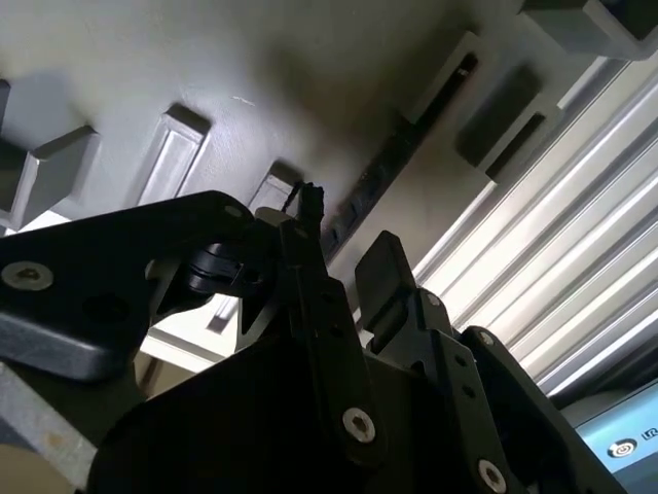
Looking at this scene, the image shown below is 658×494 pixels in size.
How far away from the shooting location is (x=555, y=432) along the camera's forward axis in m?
0.083

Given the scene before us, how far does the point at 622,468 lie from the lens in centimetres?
26.7

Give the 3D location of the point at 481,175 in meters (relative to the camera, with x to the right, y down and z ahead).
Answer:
(0.071, -0.033, 0.187)

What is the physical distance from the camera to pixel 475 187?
7.48 inches

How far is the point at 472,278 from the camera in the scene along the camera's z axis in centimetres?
22.5

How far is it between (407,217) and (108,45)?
143 mm

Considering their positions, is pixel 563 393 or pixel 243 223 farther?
pixel 563 393

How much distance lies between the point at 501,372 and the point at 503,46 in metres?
0.129

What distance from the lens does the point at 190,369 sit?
248 mm

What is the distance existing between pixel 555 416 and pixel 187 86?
0.164 meters

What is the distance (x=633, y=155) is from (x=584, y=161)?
0.079 ft

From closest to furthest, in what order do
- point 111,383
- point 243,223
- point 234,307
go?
point 111,383 → point 243,223 → point 234,307

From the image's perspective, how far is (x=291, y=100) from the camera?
0.166 metres

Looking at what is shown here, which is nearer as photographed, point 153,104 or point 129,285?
point 129,285

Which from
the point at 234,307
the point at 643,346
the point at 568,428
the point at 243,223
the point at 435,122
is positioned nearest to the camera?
the point at 568,428

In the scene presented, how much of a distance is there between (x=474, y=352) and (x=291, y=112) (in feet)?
0.383

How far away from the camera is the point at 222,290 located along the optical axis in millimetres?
104

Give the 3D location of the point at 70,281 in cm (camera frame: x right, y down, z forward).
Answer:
(-4.4, 0.6, 6.9)

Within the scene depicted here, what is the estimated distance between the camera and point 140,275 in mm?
78

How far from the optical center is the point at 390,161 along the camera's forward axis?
169mm

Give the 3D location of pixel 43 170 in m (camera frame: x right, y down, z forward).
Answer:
(-0.101, -0.027, 0.143)

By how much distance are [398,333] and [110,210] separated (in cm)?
14.5

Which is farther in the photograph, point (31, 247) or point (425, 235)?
point (425, 235)
